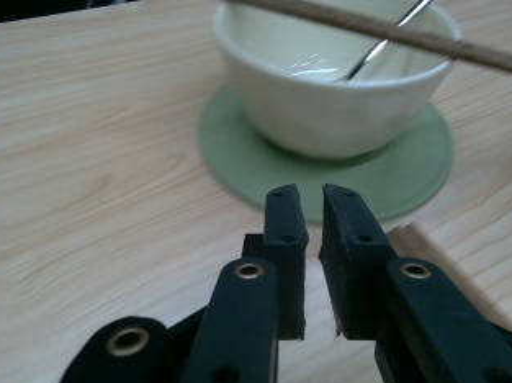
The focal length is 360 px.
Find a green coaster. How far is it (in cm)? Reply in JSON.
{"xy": [396, 175], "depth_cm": 20.4}
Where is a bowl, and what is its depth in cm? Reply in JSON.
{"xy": [326, 118], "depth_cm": 15.1}
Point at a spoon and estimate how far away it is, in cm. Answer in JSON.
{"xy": [355, 69], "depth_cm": 23.2}
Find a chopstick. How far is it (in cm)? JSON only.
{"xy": [467, 51], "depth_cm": 16.4}
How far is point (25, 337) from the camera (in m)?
0.138
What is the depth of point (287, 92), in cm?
14.5
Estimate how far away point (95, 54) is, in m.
0.288
